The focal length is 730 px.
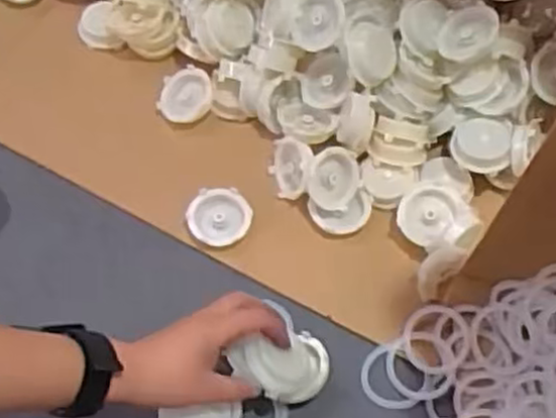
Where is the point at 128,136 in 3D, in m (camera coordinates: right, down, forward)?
(-0.150, -0.073, 0.742)

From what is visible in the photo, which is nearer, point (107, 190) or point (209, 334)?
point (209, 334)

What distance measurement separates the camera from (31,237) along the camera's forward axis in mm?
693

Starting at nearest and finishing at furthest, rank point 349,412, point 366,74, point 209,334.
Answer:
1. point 209,334
2. point 349,412
3. point 366,74

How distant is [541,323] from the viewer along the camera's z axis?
594mm

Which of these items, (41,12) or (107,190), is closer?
(107,190)

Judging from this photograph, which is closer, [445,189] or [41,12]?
[445,189]

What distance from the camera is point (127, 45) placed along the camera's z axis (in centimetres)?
77.9

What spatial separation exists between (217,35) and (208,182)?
146 mm

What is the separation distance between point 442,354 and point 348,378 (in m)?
0.083

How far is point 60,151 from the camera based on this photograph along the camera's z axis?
738 mm

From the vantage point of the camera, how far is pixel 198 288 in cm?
69.1

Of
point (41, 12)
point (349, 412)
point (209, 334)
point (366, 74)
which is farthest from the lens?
point (41, 12)

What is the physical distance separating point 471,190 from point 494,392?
0.197 metres

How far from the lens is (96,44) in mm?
790

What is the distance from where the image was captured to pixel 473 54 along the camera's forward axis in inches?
26.23

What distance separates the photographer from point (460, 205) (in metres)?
0.658

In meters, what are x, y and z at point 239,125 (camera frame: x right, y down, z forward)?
(-0.039, -0.085, 0.747)

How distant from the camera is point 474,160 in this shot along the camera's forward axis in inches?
26.37

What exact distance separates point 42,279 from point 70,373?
0.777ft

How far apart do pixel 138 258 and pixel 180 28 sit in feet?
0.797

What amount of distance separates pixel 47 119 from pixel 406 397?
1.466 ft

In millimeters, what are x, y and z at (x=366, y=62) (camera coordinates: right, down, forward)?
(83, -138, 689)
